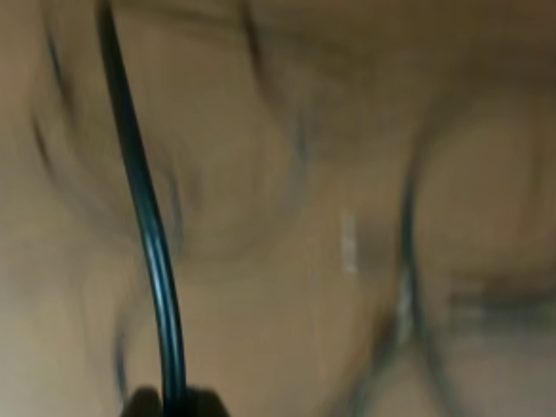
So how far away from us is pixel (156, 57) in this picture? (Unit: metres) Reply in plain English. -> The estimated depth of pixel (156, 57) from the camera is 0.329 m.
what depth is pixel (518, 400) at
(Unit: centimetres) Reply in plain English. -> Measured from the camera, pixel (518, 400) is 29.2 cm away.
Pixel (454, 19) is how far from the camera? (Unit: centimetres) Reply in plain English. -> The distance between the lens and pixel (454, 19) is 33.6 cm.
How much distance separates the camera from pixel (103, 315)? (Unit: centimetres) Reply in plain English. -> From where the picture was taken, pixel (103, 315) is about 29.5 cm away.
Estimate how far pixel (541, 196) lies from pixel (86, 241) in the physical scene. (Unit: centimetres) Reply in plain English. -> The vector from pixel (86, 241) to pixel (541, 196) has a length of 22.2 cm.
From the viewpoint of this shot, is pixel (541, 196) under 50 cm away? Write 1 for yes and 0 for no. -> 1
